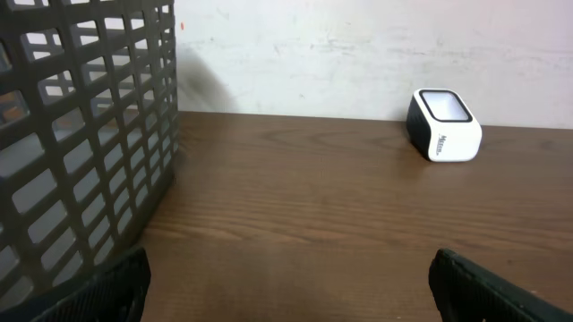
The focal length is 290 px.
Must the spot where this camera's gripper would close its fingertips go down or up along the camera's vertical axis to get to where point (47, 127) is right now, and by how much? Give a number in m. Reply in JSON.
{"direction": "up", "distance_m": 0.052}

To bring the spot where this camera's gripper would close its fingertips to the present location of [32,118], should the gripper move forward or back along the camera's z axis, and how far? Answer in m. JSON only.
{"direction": "forward", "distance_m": 0.050}

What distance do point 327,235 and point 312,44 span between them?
37.1 cm

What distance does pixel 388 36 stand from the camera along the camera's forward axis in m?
0.53

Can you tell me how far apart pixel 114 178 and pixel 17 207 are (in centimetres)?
9.6

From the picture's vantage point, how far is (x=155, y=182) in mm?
335

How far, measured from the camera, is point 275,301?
0.26 metres

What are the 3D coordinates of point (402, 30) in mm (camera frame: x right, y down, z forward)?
(207, -239, 527)

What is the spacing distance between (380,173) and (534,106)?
1.395 feet

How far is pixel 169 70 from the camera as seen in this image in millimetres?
331

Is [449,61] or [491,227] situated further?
[449,61]

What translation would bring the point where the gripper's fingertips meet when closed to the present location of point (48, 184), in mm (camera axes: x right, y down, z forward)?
(-140, -20, 74)

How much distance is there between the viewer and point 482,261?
1.005 feet

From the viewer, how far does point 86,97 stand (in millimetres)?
183

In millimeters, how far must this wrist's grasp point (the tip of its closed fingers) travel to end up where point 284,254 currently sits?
219

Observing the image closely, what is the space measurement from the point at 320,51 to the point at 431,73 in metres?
0.22

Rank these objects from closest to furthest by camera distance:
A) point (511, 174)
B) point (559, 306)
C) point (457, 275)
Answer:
point (457, 275), point (559, 306), point (511, 174)

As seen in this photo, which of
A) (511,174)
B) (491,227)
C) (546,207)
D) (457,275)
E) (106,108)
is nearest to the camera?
(457,275)

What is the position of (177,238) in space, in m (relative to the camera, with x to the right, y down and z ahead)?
(-0.122, 0.084, 0.316)

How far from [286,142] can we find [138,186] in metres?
0.28

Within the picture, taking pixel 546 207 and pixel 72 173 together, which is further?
pixel 546 207

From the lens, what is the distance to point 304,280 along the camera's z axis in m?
0.28

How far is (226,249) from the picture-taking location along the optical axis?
307 mm

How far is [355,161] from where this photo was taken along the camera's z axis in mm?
471

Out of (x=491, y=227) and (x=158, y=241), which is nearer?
(x=158, y=241)

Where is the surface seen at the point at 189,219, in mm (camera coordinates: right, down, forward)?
(-118, 68, 343)

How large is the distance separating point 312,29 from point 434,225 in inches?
15.34
